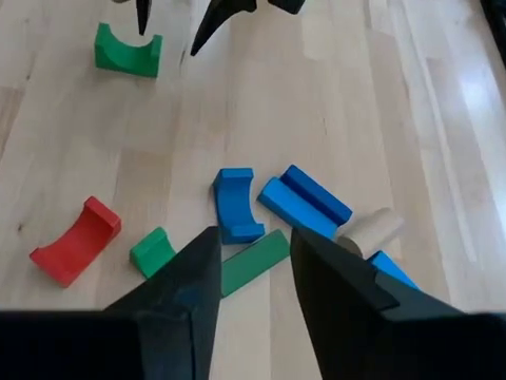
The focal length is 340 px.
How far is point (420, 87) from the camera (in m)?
0.450
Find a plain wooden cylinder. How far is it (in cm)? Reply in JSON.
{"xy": [371, 226], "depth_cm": 31.3}
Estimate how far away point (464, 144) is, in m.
0.427
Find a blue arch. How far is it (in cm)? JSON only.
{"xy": [234, 203], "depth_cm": 30.2}
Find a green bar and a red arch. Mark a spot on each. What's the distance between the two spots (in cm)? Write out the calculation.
Green bar: at (255, 262), depth ≈ 28.5 cm
Red arch: at (76, 244), depth ≈ 24.7 cm
Difference across the image ≈ 13.5 cm
Depth difference = 28.5 − 24.7 = 3.8 cm
Distance = √(difference across the image² + depth difference²) = √(13.5² + 3.8²) = 14.0 cm
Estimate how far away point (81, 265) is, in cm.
25.1
